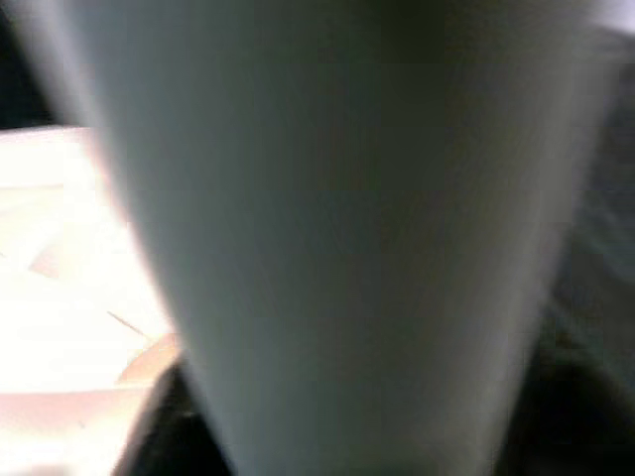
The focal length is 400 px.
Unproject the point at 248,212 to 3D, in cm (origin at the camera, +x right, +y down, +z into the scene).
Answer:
(-0.8, -0.2, 4.4)

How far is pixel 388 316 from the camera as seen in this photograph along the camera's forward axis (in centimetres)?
4.9

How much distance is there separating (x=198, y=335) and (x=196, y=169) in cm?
2.6

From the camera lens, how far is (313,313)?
1.92 inches

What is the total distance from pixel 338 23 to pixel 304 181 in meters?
0.015

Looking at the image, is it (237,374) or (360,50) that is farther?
(237,374)

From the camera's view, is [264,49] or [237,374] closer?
[264,49]

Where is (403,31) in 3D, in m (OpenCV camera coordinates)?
(0.007, -0.017, 0.033)

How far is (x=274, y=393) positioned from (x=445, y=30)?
5.0cm

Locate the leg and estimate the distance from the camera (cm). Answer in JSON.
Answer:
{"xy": [337, 228], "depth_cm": 4.2}

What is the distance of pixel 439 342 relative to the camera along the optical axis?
0.053 metres

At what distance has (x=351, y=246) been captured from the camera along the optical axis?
0.143ft

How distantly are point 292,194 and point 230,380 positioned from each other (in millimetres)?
34

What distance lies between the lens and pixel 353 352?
0.170ft

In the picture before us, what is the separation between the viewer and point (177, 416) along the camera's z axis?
62 millimetres

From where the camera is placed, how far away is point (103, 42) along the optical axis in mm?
49

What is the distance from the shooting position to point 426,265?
46 millimetres
